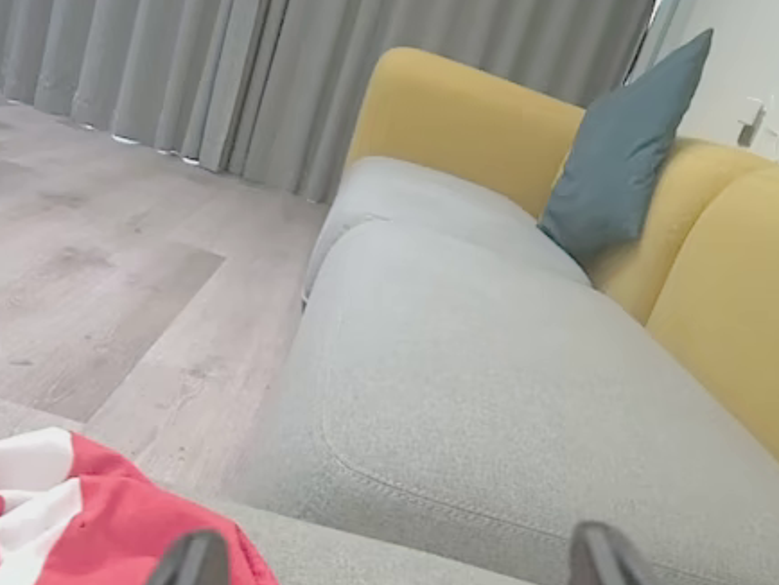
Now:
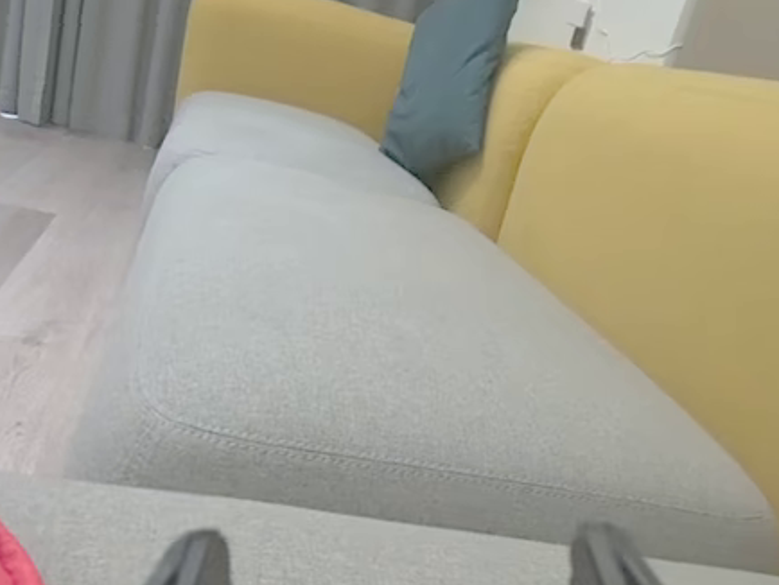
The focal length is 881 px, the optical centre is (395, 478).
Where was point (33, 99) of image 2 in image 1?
[214, 148]
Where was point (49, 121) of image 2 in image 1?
[226, 169]
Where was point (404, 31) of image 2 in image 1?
[574, 116]
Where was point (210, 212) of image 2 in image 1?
[385, 277]
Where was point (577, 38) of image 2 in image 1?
[745, 135]
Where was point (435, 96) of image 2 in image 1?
[599, 181]
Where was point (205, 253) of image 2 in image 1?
[382, 316]
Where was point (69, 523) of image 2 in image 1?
[283, 552]
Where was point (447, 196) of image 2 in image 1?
[600, 278]
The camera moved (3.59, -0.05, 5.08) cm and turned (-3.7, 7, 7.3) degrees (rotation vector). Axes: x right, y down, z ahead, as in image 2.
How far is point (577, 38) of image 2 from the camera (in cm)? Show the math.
In image 1: (745, 135)
Lens distortion: small
Without the rotation = (745, 135) rotated by (3.7, -7, -7.3) degrees = (585, 47)
Disparity in y = 47 − 38 = 9 px, too small to triangulate
Estimated depth ≈ 222.6 cm
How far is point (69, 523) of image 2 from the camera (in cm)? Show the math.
In image 1: (283, 552)
Lens distortion: small
Without the rotation = (283, 552) rotated by (3.7, -7, -7.3) degrees = (179, 517)
Disparity in x = 179 − 69 = 110 px
Pixels from centre = 179 − 395 = -216 px
Depth = (focal length × move right − pixels from centre × move ahead) ÷ disparity = (881 × 3.59 − (-216) × 5.08) ÷ 110 = (3162.79 − (-1097.28)) ÷ 110 = 4260.07 ÷ 110 = 38.7 cm
